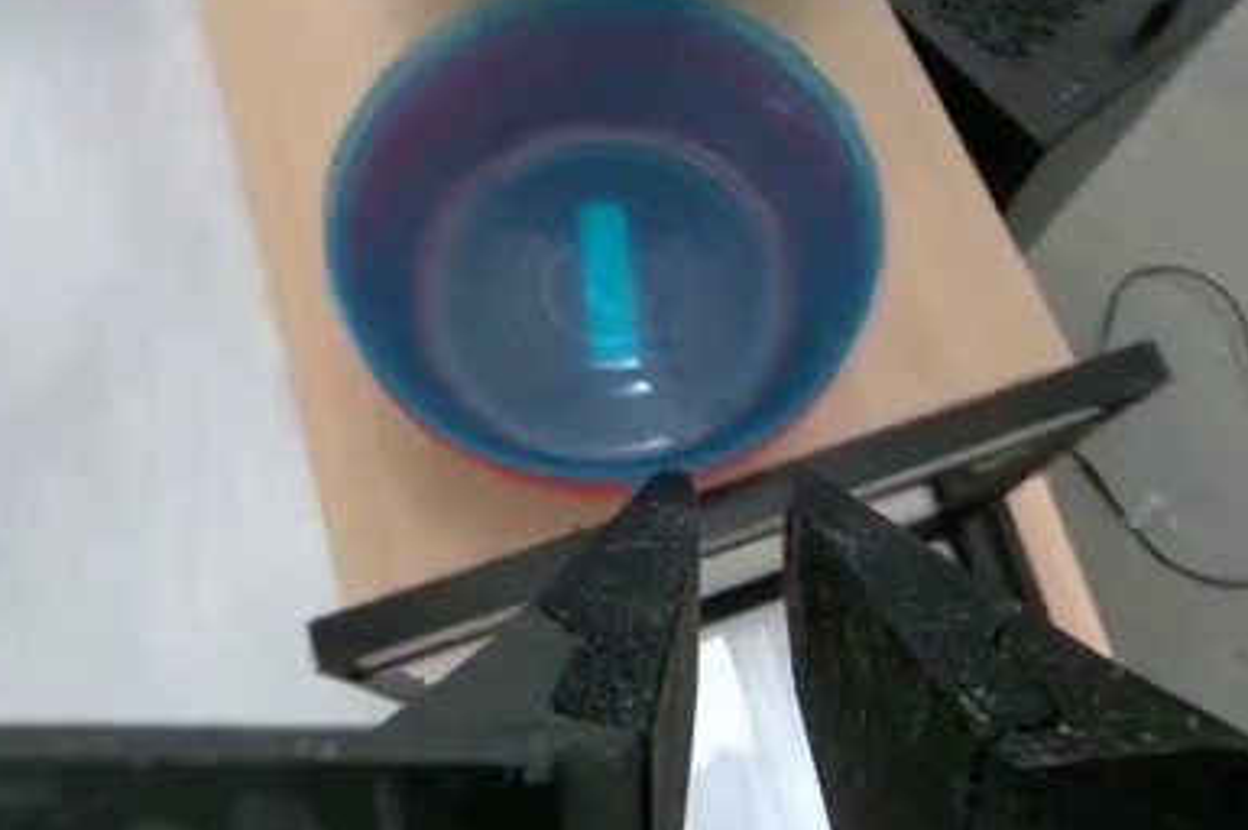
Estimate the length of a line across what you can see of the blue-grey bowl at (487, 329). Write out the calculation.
Real size ~ 11.9 cm
Edge pixels: (324, 220), (881, 246)
Apparent size = sqrt((881 - 324)**2 + (246 - 220)**2) = 558 px
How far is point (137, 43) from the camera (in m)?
0.49
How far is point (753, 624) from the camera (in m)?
0.41
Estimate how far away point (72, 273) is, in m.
0.45
